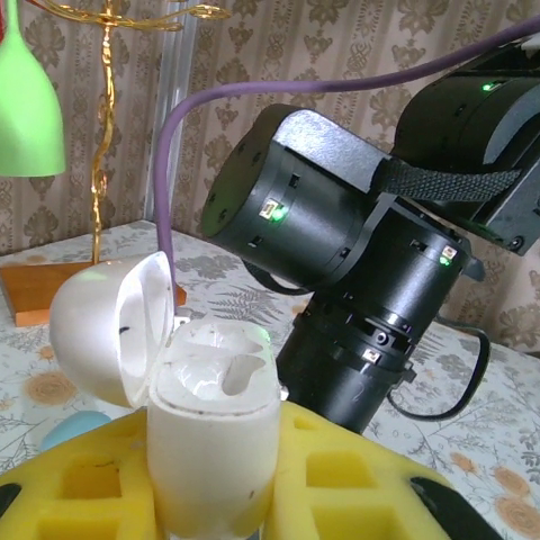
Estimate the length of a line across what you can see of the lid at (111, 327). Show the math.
Real size ≈ 2.5 cm
Edge pixels: (111, 261), (111, 402)
Size in the image = 402 − 261 = 141 px
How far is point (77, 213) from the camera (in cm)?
75.7
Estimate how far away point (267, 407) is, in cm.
6.1
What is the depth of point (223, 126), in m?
0.825
